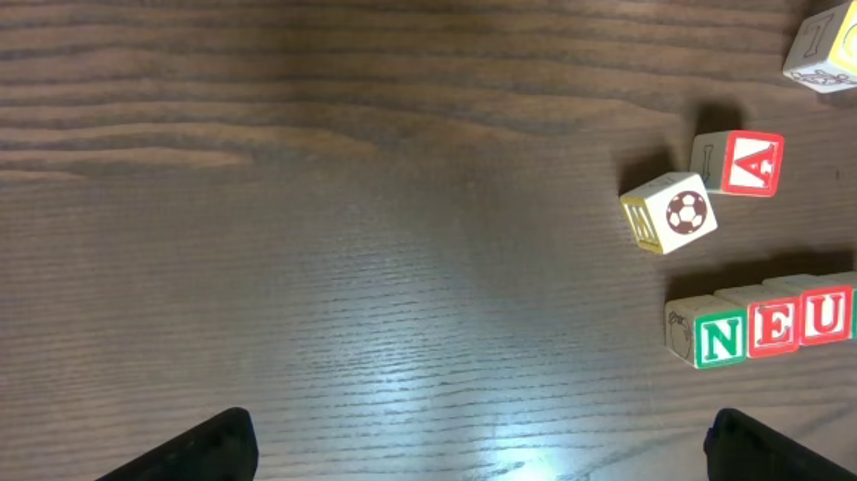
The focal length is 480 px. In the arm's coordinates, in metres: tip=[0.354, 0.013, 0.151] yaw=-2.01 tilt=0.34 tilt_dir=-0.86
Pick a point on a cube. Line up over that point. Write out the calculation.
Cube: at (844, 43)
Where the gripper would land: (430, 287)
Error right in the image ≈ 0.196 m
Error up in the image ≈ 0.122 m
Image right, in the arm's axes = (cos(yaw), sin(yaw)) = (cos(-2.01), sin(-2.01)) = (-0.425, -0.905)
Image up, in the arm's axes = (-sin(yaw), cos(yaw)) = (0.905, -0.425)
Move = error right × image right + error up × image up = 0.196 × (-0.425, -0.905) + 0.122 × (0.905, -0.425) = (0.027, -0.229) m
Target = tip + move = (0.354, 0.013) + (0.027, -0.229) = (0.381, -0.216) m
Distance to move = √(0.027² + (-0.229)²) = 0.231 m
Lined up to begin with (within 0.02 m)? 0.231 ≥ 0.02, so no
